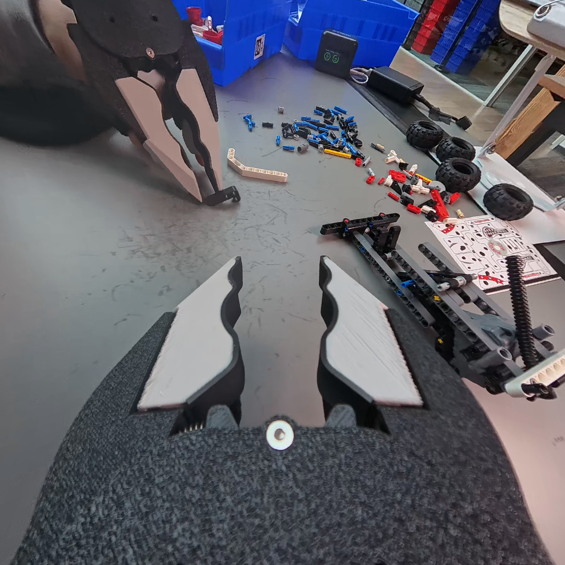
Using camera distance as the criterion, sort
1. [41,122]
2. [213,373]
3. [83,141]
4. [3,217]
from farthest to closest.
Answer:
1. [83,141]
2. [41,122]
3. [3,217]
4. [213,373]

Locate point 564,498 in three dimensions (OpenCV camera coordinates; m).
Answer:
(0.188, 0.144, 0.158)

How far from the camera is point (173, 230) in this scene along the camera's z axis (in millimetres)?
216

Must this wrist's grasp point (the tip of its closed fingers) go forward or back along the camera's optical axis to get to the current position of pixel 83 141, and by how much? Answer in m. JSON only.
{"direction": "forward", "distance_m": 0.104}

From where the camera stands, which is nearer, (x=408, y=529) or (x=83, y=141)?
(x=408, y=529)

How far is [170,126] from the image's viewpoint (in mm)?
303

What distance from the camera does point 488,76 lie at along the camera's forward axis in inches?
142.40

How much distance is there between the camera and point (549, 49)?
27.0cm

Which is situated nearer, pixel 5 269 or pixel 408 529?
pixel 408 529

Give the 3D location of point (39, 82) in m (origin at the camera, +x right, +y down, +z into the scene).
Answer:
(-0.242, -0.199, 0.236)

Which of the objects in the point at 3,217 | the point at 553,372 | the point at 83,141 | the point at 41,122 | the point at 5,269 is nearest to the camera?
the point at 553,372

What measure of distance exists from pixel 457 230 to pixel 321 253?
0.639 feet

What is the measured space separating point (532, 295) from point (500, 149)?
2531mm

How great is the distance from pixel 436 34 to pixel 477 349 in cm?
576.3

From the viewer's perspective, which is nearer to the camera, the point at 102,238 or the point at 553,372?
the point at 553,372

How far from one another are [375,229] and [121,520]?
10.70 inches

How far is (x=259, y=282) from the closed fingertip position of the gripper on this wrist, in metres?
0.058

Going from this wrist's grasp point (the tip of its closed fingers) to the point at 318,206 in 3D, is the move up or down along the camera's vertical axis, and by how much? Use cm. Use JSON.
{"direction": "up", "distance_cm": 7.3}

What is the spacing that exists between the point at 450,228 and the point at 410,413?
0.313 metres

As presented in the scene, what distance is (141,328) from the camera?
0.546 feet

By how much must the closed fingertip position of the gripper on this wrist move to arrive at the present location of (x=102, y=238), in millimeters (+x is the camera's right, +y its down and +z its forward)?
(-150, -22, 46)

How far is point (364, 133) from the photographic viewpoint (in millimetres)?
393

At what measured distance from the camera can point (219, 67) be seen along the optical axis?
35.3 centimetres

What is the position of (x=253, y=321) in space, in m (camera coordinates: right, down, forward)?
(-0.023, 0.030, 0.185)

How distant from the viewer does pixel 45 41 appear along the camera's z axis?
194 mm

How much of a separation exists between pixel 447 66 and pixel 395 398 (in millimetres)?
5307

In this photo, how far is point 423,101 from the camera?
498mm
